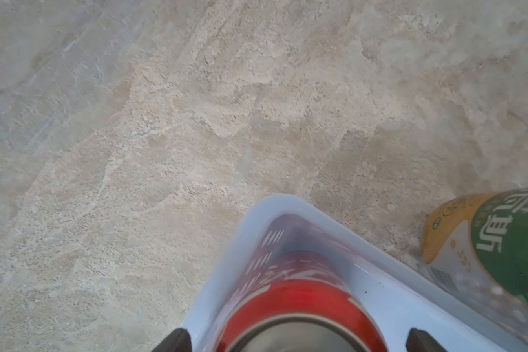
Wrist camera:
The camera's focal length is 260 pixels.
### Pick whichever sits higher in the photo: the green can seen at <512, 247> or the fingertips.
The green can seen at <512, 247>.

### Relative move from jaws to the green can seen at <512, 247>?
Right: 8.3 centimetres; up: 2.3 centimetres; forward: 2.1 centimetres.

